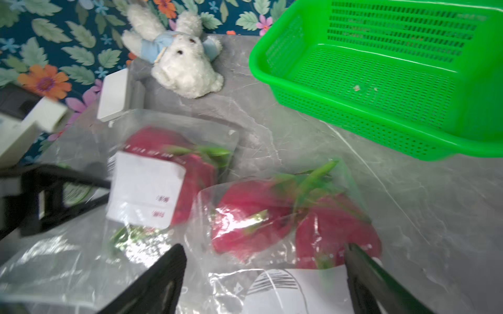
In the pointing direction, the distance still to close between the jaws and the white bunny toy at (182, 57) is 14 inches.
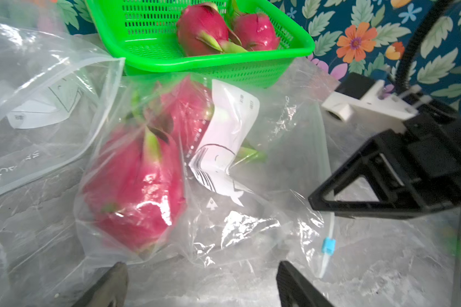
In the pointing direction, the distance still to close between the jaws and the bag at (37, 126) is 7 inches.
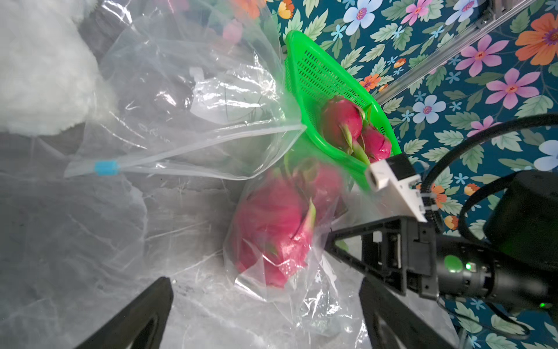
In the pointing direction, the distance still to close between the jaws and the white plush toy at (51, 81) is 3 inches.
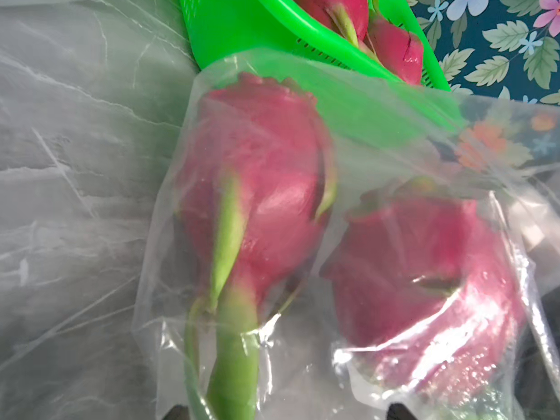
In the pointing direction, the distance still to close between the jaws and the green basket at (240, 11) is 7 inches.
